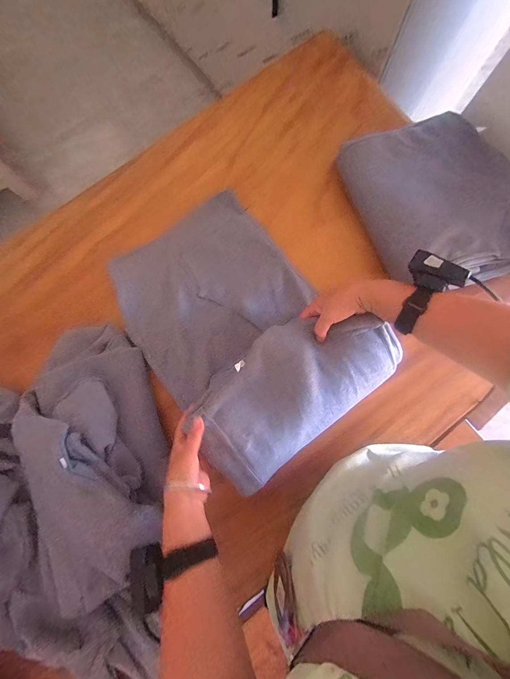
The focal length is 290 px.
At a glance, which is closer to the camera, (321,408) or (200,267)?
(321,408)

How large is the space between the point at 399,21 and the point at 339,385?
65.0 centimetres

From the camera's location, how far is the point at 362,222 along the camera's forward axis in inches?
21.49

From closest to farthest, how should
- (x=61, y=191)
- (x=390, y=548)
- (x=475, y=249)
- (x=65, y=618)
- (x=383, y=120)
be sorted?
(x=390, y=548)
(x=65, y=618)
(x=475, y=249)
(x=383, y=120)
(x=61, y=191)

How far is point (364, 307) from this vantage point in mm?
419

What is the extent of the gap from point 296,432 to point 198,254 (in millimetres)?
355

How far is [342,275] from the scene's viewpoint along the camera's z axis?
1.834 ft

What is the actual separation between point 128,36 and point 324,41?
1.193m

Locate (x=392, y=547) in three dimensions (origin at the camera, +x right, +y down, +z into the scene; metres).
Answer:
(0.116, 0.176, 0.248)

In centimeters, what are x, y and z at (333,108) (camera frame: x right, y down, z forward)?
(15.6, -45.9, 58.3)

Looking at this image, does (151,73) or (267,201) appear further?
(151,73)

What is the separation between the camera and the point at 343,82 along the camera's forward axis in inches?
22.52

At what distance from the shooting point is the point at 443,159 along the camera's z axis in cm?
49.6

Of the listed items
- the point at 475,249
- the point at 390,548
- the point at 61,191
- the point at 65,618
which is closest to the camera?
the point at 390,548

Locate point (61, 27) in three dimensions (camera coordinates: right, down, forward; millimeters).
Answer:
(-821, -1327, 1248)

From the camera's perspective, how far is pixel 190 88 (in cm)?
122.0

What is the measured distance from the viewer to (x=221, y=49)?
926 mm

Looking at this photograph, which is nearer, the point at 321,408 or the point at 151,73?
the point at 321,408

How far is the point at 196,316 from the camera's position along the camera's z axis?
530 millimetres

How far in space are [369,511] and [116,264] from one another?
54.5cm

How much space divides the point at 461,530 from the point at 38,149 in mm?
1792

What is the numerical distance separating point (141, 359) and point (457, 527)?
0.464 metres

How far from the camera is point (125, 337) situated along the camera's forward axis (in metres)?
0.514
